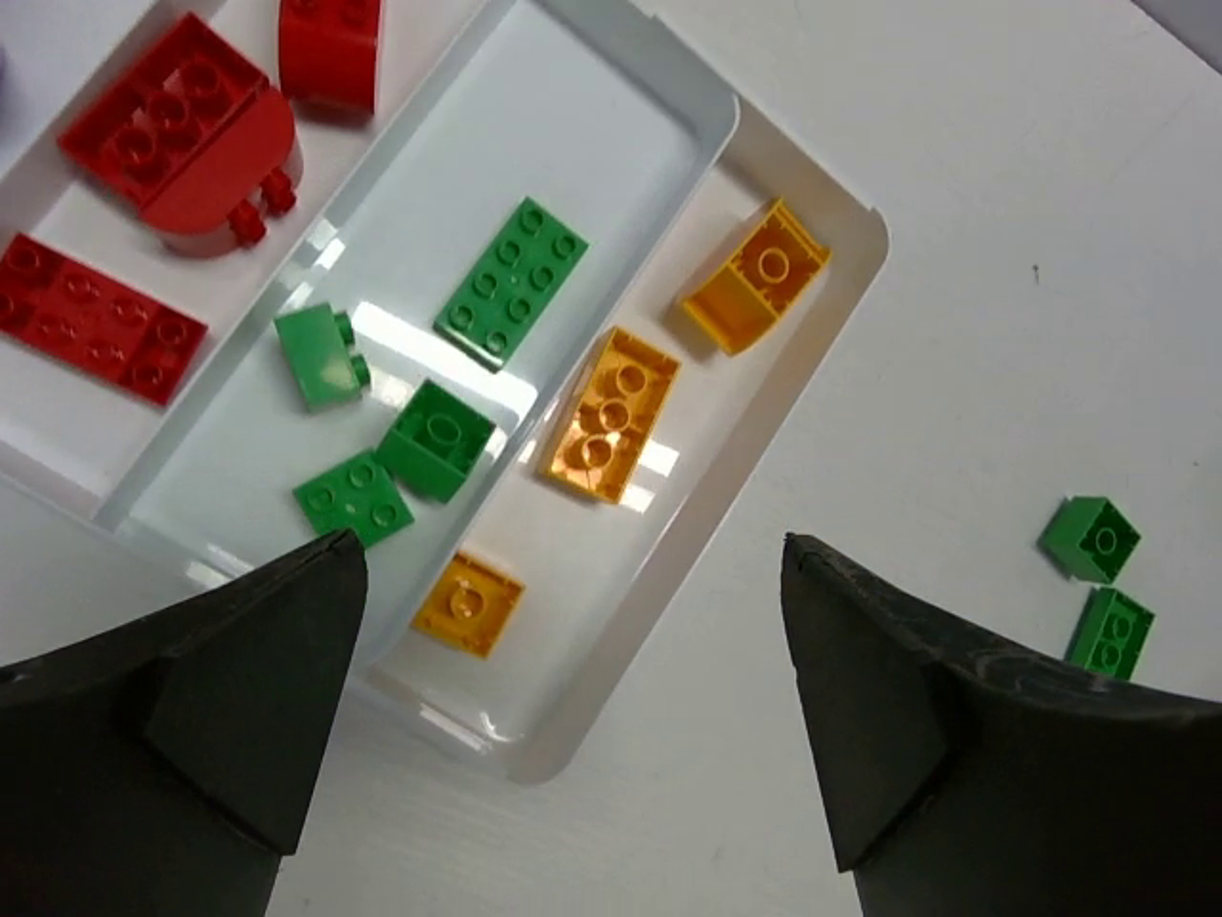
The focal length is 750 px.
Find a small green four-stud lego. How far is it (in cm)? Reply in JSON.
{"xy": [354, 495], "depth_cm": 26.7}
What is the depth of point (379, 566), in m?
0.288
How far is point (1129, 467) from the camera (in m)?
0.403
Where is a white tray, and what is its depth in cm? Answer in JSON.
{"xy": [569, 104], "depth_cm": 31.2}
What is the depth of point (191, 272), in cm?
27.1
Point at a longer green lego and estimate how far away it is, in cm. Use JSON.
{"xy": [1114, 629], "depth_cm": 38.3}
